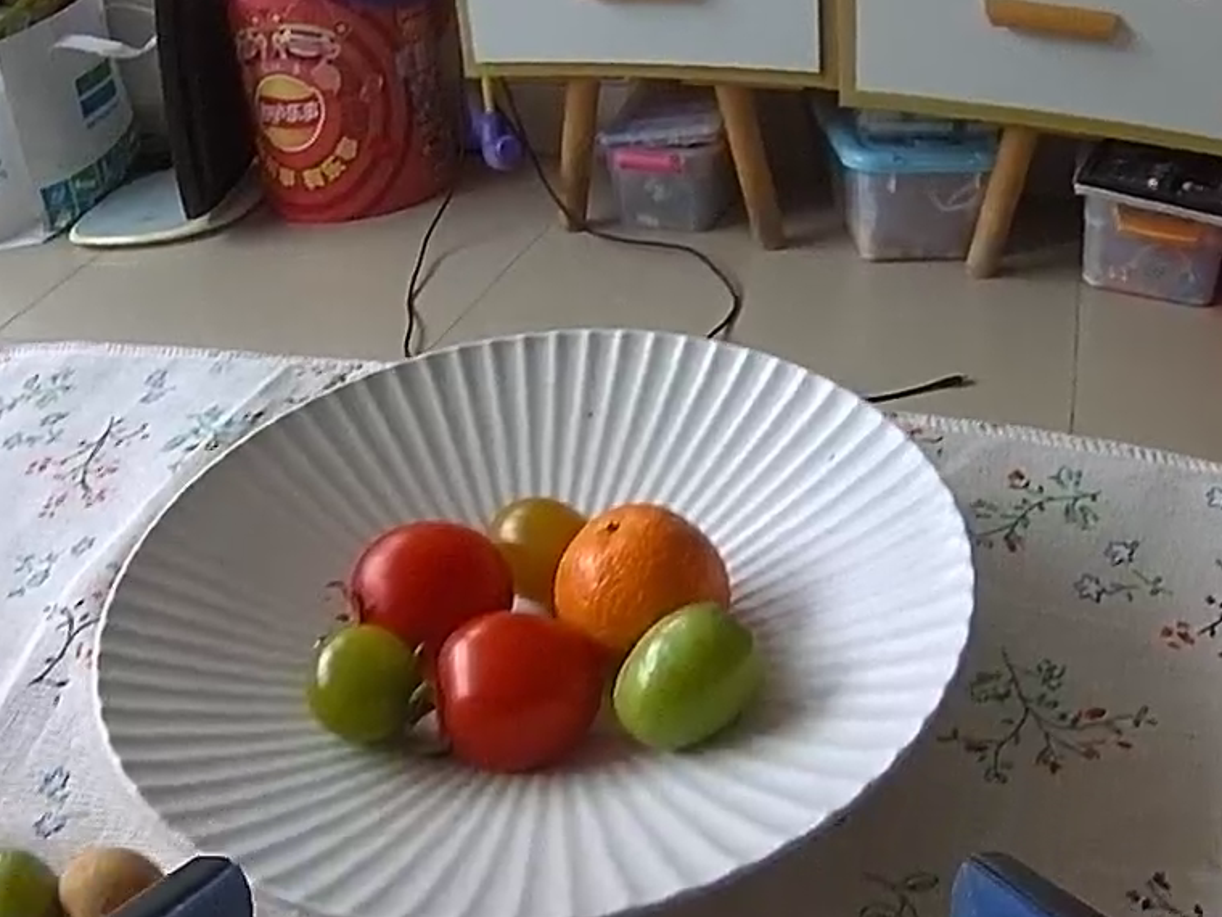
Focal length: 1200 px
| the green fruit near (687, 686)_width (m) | 0.033 |
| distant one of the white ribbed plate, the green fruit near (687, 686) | white ribbed plate |
